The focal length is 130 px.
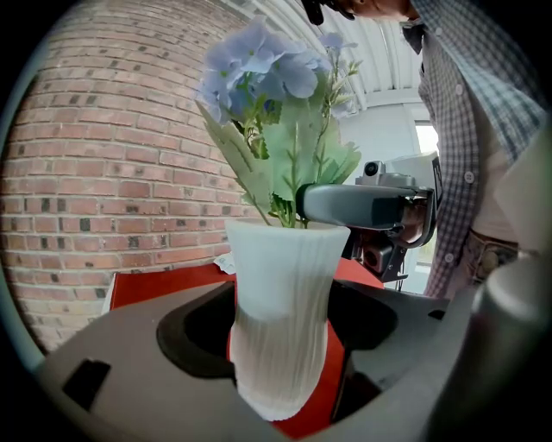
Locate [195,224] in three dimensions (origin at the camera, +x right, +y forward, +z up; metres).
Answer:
(-0.324, 0.456, -0.024)

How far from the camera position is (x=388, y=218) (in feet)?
0.225

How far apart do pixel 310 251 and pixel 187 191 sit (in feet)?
1.711

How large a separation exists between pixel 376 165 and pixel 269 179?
0.144m

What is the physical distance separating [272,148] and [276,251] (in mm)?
49

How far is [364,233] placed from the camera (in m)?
0.136

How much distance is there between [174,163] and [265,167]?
504mm

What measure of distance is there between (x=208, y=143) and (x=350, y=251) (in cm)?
59.3

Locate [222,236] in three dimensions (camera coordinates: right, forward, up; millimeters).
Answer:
(-248, 551, -81)

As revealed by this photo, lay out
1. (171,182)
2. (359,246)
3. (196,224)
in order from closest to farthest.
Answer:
(359,246) → (171,182) → (196,224)

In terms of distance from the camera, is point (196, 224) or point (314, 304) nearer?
point (314, 304)

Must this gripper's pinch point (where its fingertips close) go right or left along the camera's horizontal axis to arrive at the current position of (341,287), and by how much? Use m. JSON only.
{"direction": "right", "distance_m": 0.029}

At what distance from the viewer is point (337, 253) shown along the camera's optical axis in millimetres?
60

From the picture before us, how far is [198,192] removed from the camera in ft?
1.485

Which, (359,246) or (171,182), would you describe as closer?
(359,246)

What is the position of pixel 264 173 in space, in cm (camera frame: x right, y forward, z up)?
(-0.7, 6.4, 2.3)

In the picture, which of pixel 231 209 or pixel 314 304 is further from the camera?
pixel 231 209

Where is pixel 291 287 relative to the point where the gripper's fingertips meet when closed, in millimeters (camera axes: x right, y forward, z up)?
(-2, -53, 21)

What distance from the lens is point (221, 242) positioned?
0.546 meters

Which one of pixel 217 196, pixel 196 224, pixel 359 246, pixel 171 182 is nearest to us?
pixel 359 246

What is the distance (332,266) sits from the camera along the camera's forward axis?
0.061 m

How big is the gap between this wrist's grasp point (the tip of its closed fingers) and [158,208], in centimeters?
48.8

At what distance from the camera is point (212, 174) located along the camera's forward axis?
48.5cm

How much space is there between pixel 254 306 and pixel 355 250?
0.464ft

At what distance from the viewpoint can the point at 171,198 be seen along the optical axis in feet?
1.243

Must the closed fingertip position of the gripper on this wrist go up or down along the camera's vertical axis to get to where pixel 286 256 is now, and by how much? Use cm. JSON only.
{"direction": "up", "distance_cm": 3.8}

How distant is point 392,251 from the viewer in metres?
0.107
